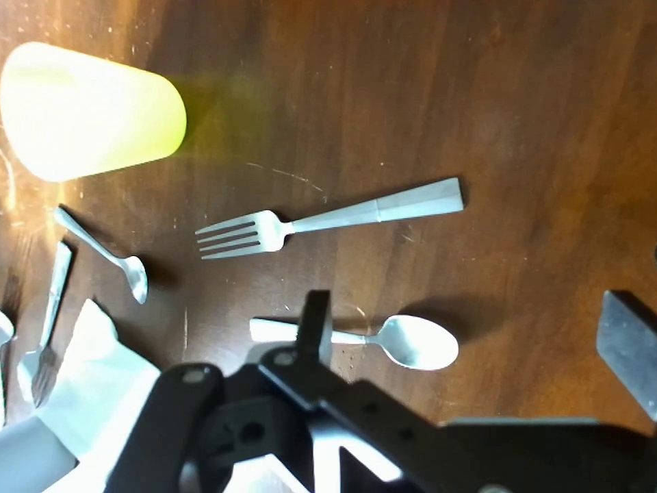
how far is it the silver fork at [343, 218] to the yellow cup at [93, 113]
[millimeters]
154 mm.
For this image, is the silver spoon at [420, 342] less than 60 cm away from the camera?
Yes.
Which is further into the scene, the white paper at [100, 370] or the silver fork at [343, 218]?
The white paper.
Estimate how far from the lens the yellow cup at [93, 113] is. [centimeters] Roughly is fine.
30 cm.
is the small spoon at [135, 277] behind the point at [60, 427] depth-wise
No.
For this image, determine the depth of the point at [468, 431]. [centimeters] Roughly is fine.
9 cm.
